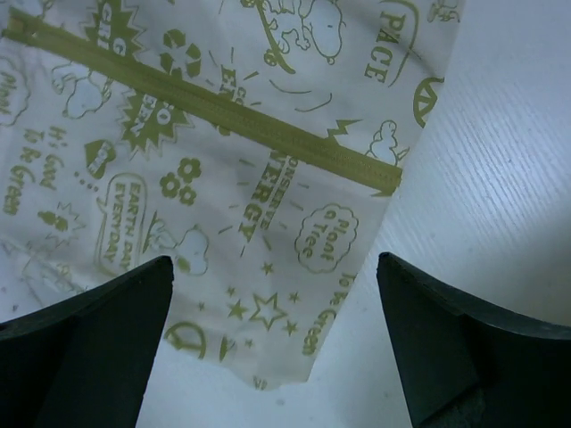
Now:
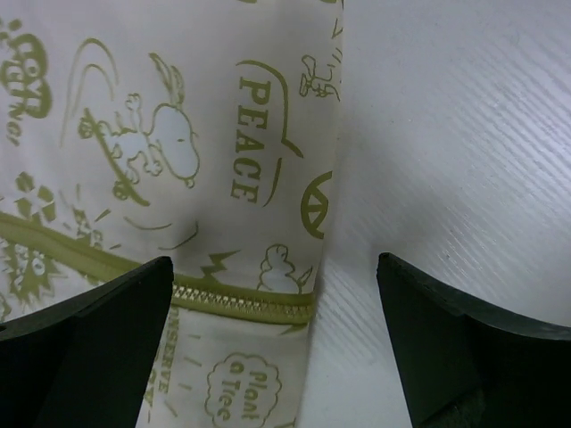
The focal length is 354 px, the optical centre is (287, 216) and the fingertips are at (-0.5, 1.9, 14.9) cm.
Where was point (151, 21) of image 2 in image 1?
out of view
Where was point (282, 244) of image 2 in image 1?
[394, 122]
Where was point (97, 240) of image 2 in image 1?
[240, 96]
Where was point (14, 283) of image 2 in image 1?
[131, 130]
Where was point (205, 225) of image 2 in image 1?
[338, 95]
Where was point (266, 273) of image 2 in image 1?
[376, 142]
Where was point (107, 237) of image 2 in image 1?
[249, 95]
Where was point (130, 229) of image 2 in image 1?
[273, 90]
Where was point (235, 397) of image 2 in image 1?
[319, 238]
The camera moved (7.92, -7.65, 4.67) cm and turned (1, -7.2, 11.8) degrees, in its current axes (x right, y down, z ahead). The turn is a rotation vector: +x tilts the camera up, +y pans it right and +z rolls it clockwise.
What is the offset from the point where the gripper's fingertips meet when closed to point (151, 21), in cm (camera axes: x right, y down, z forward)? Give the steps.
In image 1: out of view, so can't triangulate
Depth by eye ~ 13.2 cm
Right of the camera = (x - centre x) * depth / focal length = (151 - 287) * 13.2 / 354 = -5.1 cm
Down from the camera = (y - centre y) * depth / focal length = (21 - 216) * 13.2 / 354 = -7.3 cm
From the fingertips = (right, down, depth) - fingertips = (-5.1, -7.3, 13.2) - (-0.5, 1.9, 14.9) = (-4.6, -9.2, -1.7) cm
Would closing now pinch that exact spot? no
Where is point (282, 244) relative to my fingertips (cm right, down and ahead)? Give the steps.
In image 1: (394, 122)
Lens distortion: small
Without the rotation = (394, 122) rotated by (-1, 7.2, -11.8) degrees = (422, 99)
Disparity in y = 99 - 244 = -145 px
Pixels from centre = 99 - 216 = -117 px
Depth = (focal length * move down - pixels from centre * move ahead) / disparity = (354 * (-7.65) - (-117) * 4.67) / (-145) = (-2708.1 - (-546.39)) / (-145) = -2161.71 / (-145) = 14.9 cm
Right of the camera = (x - centre x) * depth / focal length = (282 - 287) * 14.9 / 354 = -0.2 cm
Down from the camera = (y - centre y) * depth / focal length = (244 - 216) * 14.9 / 354 = 1.2 cm
From the fingertips = (right, down, depth) - fingertips = (-0.2, 1.2, 14.9) - (-0.5, 1.9, 14.9) = (0.3, -0.7, 0.0) cm
Would closing now pinch that exact spot? maybe
